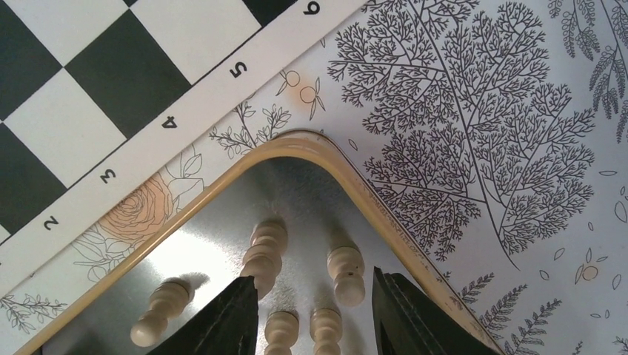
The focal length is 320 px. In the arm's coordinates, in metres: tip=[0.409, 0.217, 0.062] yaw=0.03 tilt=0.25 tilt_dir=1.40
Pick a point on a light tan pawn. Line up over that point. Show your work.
Light tan pawn: pixel (282, 323)
Going straight down, the gripper lands at: (317, 235)
Error right in the picture ≈ -0.017 m
Error up in the picture ≈ -0.041 m
Picture right, in the arm's axes = (cos(yaw), sin(yaw)) = (cos(0.03), sin(0.03)) = (1.000, 0.030)
Picture up, in the arm's axes = (-sin(yaw), cos(yaw)) = (-0.030, 1.000)
Move = error right × picture right + error up × picture up = -0.017 × (1.000, 0.030) + (-0.041) × (-0.030, 1.000) = (-0.016, -0.042) m
Goal = tip + move = (0.409, 0.217) + (-0.016, -0.042) = (0.393, 0.175) m
Length of the move = √((-0.016)² + (-0.042)²) = 0.045 m
Already lined up (within 0.02 m)? 0.045 ≥ 0.02, so no
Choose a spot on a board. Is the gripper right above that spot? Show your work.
Board: pixel (127, 72)
Going straight down, the gripper lands at: (317, 235)
Error right in the picture ≈ -0.077 m
Error up in the picture ≈ 0.071 m
Picture right, in the arm's axes = (cos(yaw), sin(yaw)) = (cos(0.03), sin(0.03)) = (1.000, 0.030)
Picture up, in the arm's axes = (-sin(yaw), cos(yaw)) = (-0.030, 1.000)
Move = error right × picture right + error up × picture up = -0.077 × (1.000, 0.030) + 0.071 × (-0.030, 1.000) = (-0.079, 0.069) m
Goal = tip + move = (0.409, 0.217) + (-0.079, 0.069) = (0.330, 0.286) m
Length of the move = √((-0.079)² + 0.069²) = 0.105 m
Lined up (within 0.02 m)? 0.105 ≥ 0.02, so no
